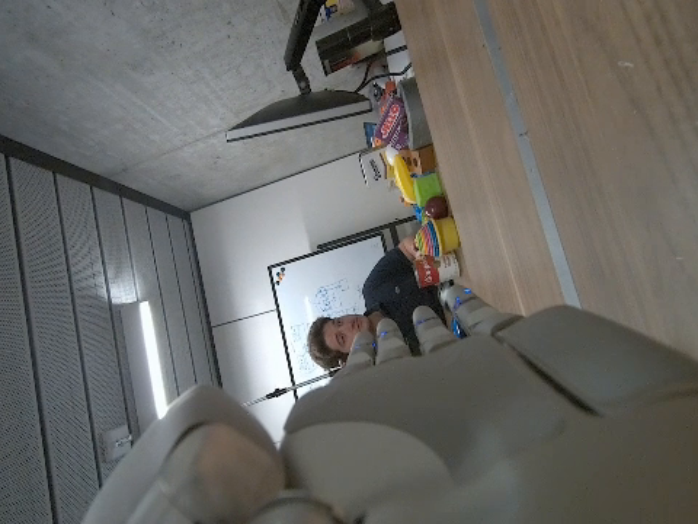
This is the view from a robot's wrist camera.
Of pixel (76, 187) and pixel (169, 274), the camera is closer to pixel (76, 187).
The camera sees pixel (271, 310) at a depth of 2.3 m.
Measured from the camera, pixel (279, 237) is 2.4 m away.
